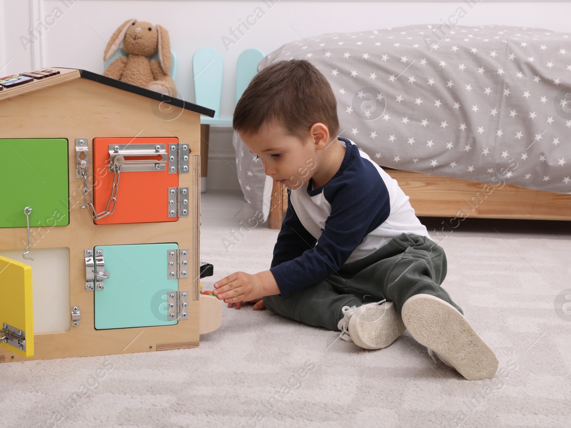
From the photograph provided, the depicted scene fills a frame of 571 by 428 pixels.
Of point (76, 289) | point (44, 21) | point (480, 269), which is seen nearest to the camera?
point (76, 289)

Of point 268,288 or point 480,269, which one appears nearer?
point 268,288

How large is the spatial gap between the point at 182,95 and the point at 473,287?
1.79 metres

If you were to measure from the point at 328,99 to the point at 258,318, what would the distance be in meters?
0.38

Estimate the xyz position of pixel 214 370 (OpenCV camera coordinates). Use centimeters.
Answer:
(-9, 20, 80)

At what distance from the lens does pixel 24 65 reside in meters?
2.66

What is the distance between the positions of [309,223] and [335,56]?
29.1 inches

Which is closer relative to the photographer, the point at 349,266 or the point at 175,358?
the point at 175,358

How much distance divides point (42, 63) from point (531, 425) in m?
2.55

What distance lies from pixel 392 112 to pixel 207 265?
0.84 m

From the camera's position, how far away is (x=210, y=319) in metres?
0.91

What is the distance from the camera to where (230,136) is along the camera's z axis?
265cm

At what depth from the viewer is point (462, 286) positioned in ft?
3.97

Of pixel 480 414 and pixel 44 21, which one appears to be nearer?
pixel 480 414

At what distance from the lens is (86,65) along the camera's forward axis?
2.64 metres

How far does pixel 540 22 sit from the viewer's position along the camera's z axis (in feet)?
8.37

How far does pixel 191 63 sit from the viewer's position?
2.61 meters

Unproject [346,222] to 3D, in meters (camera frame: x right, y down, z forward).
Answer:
(0.10, 0.01, 0.95)

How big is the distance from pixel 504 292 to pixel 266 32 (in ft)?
5.82

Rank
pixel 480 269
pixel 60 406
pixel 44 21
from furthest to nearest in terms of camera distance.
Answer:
pixel 44 21 > pixel 480 269 > pixel 60 406

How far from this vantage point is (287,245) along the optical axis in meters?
1.11

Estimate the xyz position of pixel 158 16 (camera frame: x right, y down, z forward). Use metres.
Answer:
(-0.54, -0.85, 2.59)

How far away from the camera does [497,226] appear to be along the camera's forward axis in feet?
6.17
